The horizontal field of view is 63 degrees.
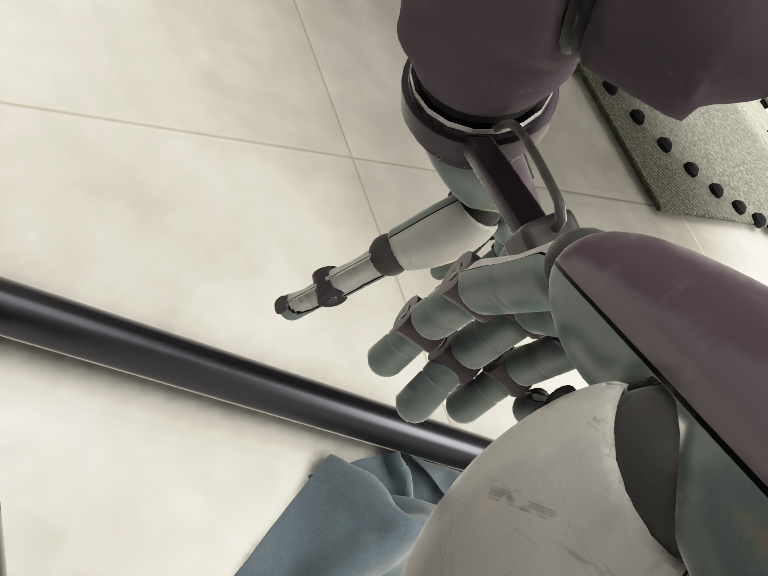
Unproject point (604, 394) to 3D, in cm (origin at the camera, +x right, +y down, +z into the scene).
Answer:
(3.0, 1.4, 8.4)

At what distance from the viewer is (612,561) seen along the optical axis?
0.076 m

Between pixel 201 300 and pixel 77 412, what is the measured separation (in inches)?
5.13

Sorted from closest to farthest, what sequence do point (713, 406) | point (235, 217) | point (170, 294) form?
point (713, 406), point (170, 294), point (235, 217)

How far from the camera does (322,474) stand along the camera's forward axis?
476 millimetres

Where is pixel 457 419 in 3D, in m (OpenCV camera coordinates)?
(0.026, 0.047, 0.224)

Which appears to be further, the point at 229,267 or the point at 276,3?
the point at 276,3

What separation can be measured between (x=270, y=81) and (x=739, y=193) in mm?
1218

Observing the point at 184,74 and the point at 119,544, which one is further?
the point at 184,74

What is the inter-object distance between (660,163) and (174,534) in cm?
115.5

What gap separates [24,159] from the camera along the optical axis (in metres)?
0.475

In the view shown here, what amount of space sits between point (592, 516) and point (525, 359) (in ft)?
0.427

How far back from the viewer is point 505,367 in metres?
0.212

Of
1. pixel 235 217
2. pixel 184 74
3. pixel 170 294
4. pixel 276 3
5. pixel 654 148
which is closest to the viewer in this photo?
pixel 170 294

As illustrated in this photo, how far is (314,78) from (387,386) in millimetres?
390

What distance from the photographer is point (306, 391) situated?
1.557 ft

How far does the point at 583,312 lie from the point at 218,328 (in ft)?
1.409

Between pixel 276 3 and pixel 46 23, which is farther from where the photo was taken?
pixel 276 3

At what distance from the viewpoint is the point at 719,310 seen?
8.3cm

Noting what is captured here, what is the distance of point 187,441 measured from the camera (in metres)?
0.440

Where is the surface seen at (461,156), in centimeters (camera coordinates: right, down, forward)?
(3.1, -5.3, 25.2)

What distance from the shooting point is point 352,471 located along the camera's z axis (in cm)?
48.0

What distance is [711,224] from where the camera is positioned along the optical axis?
1.286m
